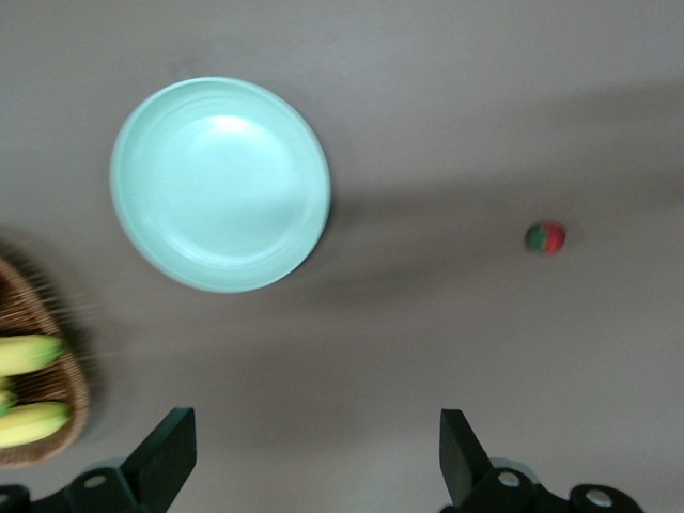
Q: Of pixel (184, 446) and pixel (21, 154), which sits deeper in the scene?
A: pixel (21, 154)
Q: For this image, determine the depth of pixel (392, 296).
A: 43.8 centimetres
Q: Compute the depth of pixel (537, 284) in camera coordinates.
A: 43.5 centimetres
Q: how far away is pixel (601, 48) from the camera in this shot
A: 36.8 centimetres
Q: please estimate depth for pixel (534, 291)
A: 43.7 centimetres
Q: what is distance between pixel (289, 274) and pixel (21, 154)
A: 28.0 centimetres
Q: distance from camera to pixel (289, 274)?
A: 43.1 centimetres
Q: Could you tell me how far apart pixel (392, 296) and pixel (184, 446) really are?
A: 31.7 centimetres
